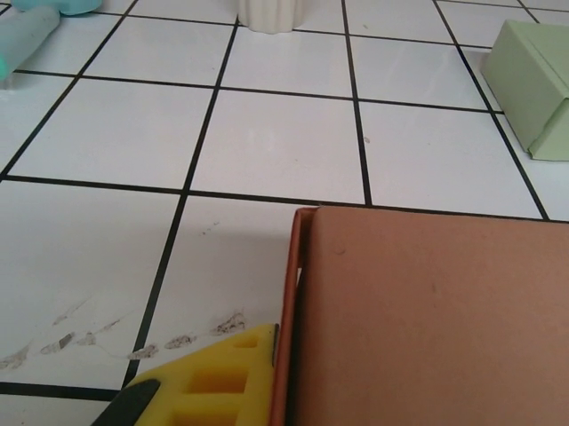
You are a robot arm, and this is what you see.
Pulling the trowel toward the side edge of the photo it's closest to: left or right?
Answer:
left
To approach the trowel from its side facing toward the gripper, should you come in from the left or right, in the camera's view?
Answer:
right
